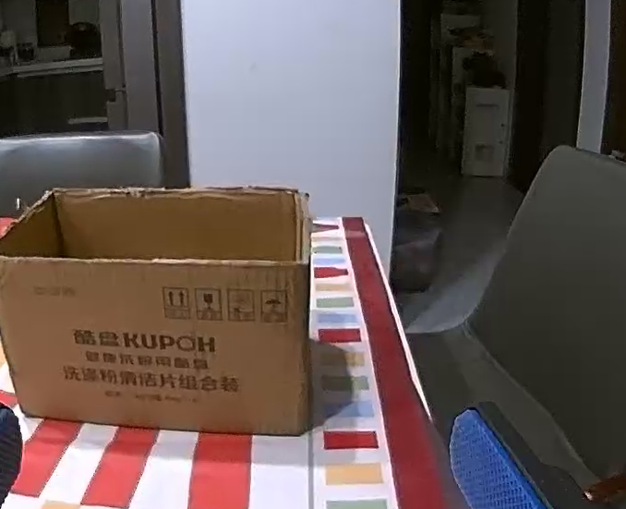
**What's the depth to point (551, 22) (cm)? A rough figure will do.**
Roughly 290 cm.

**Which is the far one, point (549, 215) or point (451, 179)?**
Point (451, 179), I'd say.

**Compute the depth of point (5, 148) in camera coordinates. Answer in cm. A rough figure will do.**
I'd say 93 cm.

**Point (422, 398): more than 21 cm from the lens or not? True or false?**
true

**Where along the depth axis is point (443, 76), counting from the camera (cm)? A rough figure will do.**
385 cm from the camera.

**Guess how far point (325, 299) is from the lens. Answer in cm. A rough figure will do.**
It's 62 cm away.

